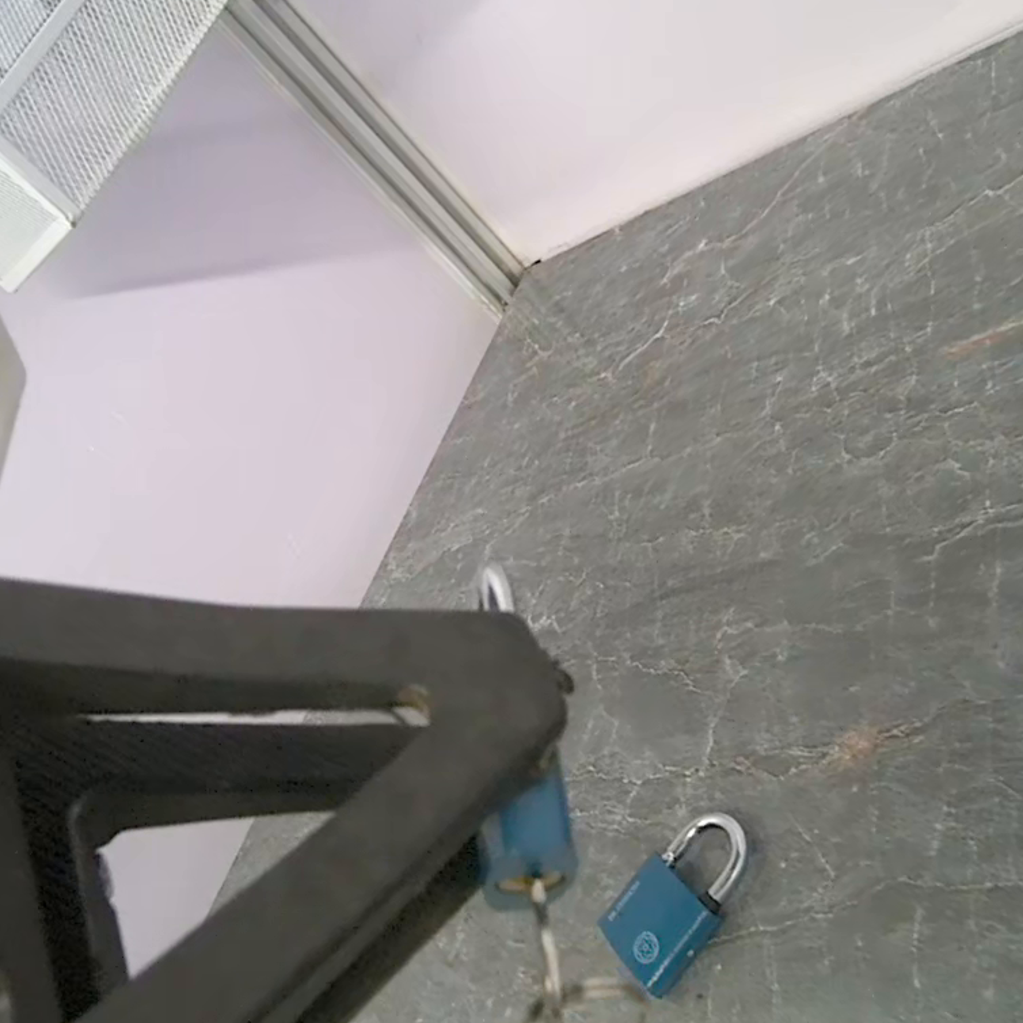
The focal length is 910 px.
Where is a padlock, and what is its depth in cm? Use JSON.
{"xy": [660, 920], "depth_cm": 32.6}
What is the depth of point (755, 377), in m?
0.46
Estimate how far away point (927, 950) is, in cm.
26.9
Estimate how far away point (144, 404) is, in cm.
64.3
